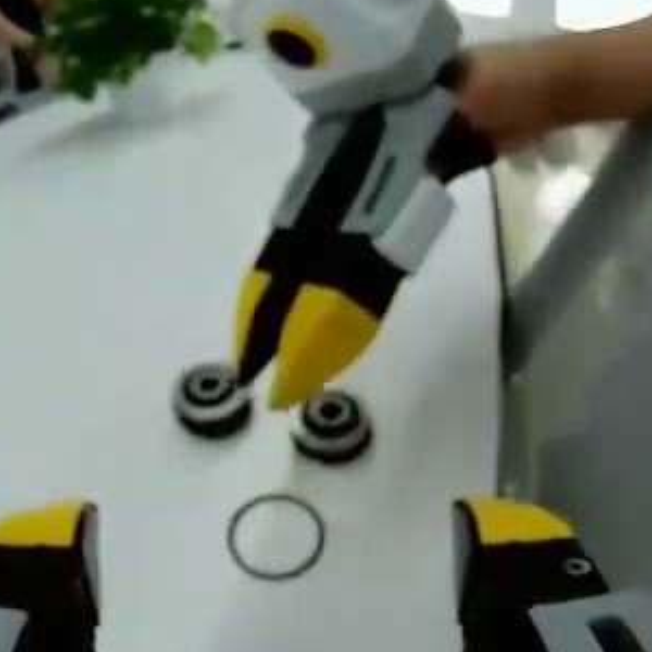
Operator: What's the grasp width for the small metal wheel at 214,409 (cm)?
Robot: 4.2 cm.
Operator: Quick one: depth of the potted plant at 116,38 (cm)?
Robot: 67.9 cm.
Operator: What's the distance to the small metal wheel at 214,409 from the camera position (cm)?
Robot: 23.3 cm.
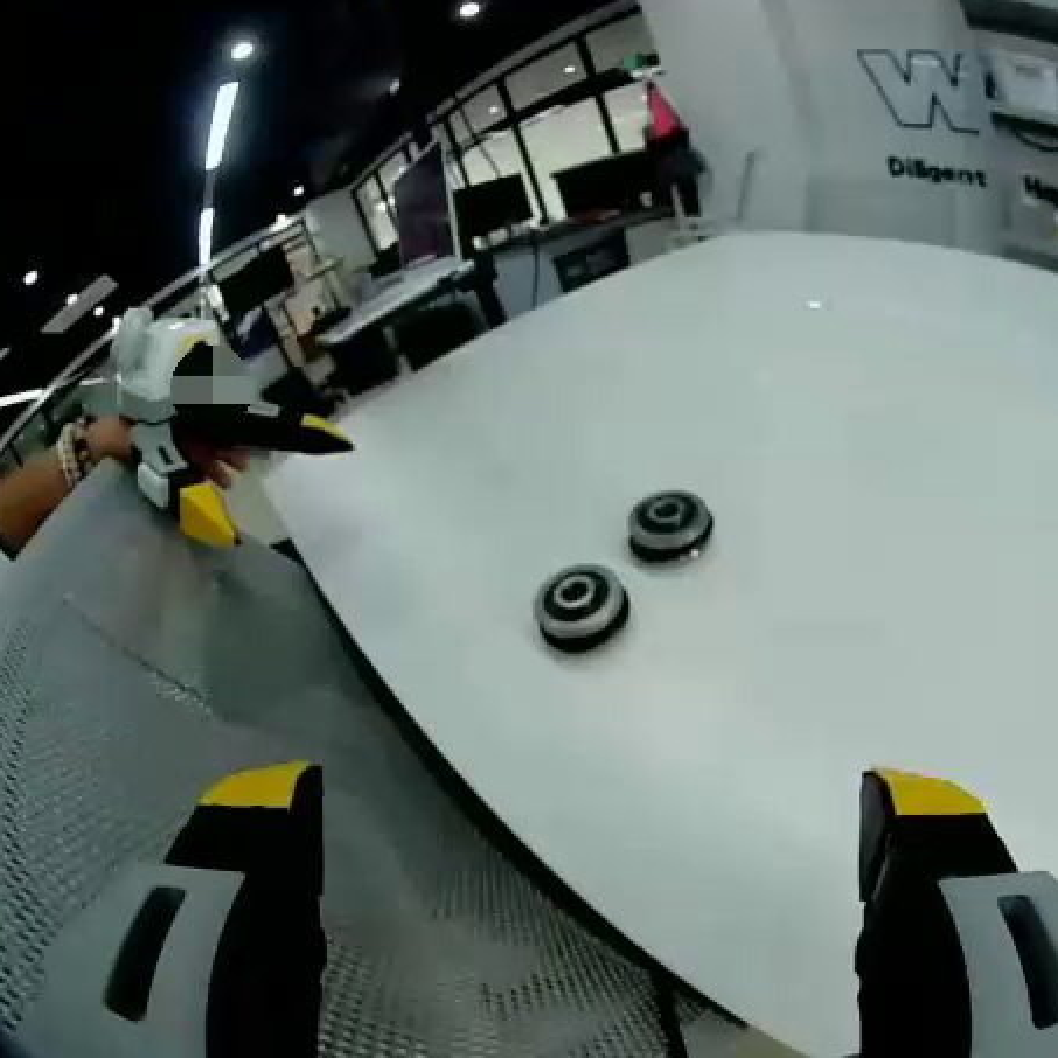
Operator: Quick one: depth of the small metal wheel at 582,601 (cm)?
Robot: 21.9 cm.
